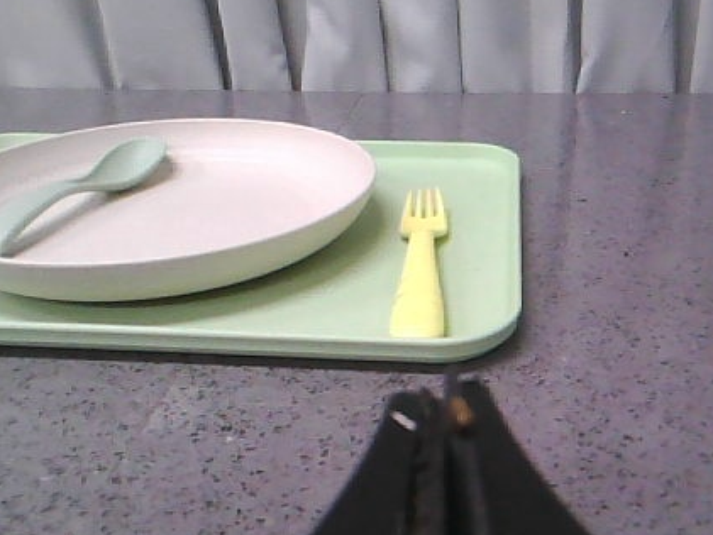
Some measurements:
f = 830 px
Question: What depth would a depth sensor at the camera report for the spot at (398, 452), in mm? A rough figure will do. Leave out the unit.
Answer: 94

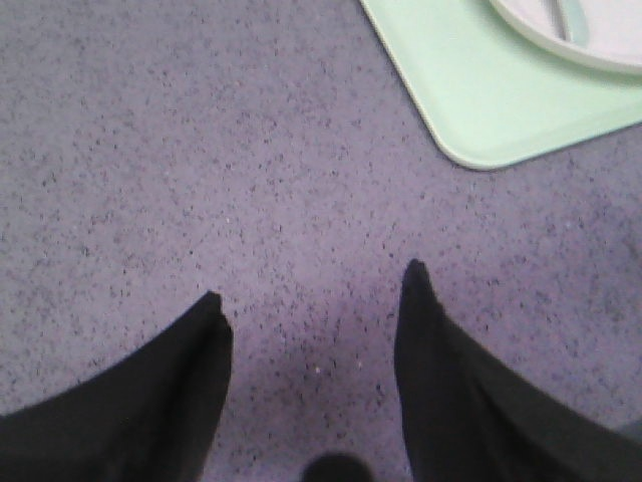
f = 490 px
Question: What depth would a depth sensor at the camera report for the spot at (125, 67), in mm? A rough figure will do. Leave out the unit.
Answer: 372

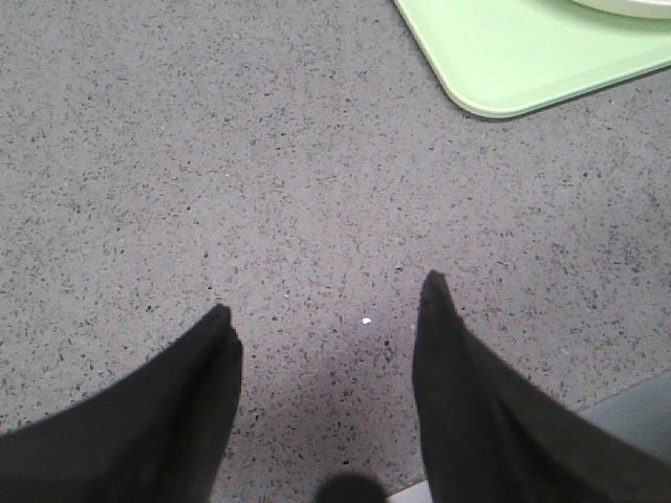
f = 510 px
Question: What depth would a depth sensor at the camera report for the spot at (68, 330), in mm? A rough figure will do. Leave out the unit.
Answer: 272

